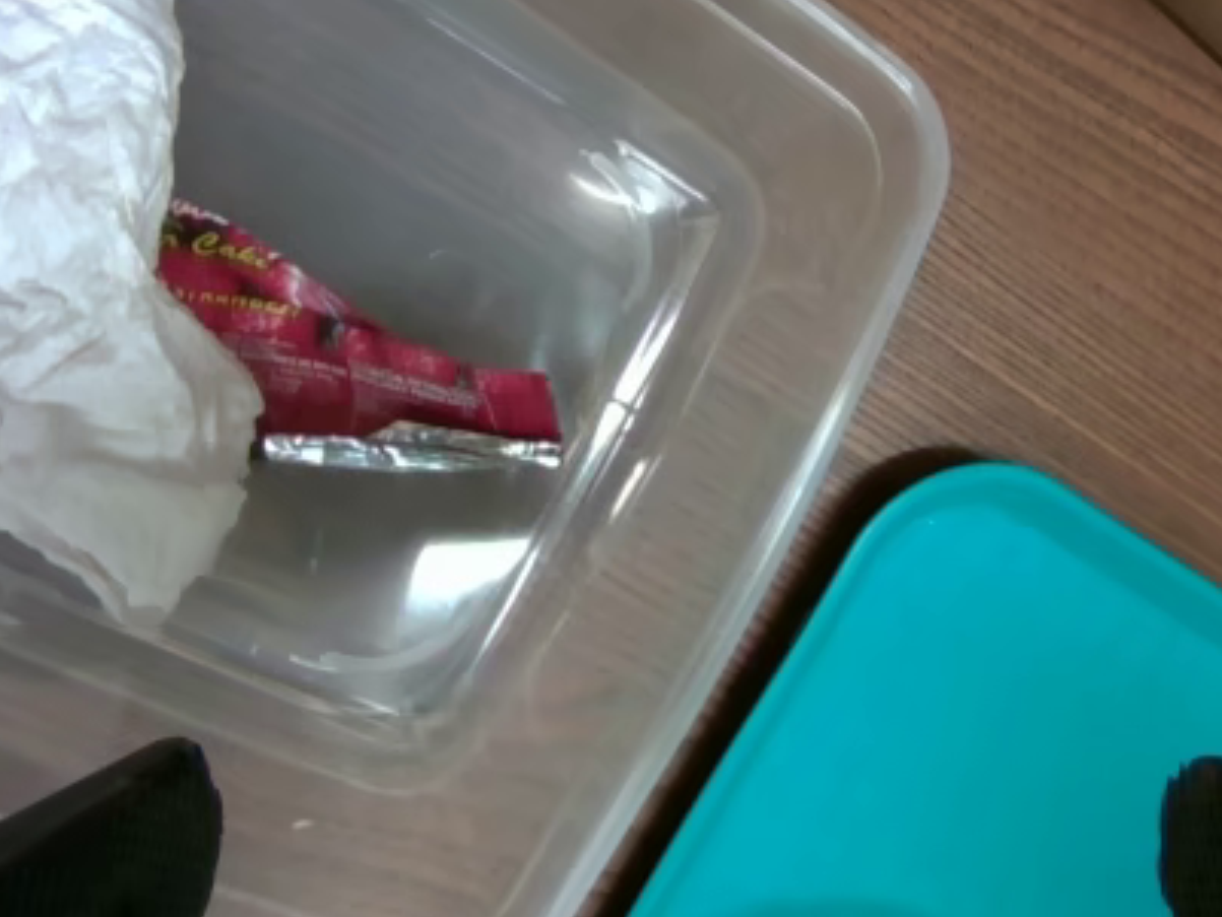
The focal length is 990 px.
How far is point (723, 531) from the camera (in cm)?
28.1
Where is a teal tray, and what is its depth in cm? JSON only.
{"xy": [918, 839], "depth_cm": 31.0}
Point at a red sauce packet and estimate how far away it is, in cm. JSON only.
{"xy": [376, 406], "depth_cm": 21.8}
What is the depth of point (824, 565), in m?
0.29
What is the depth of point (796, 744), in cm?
29.4
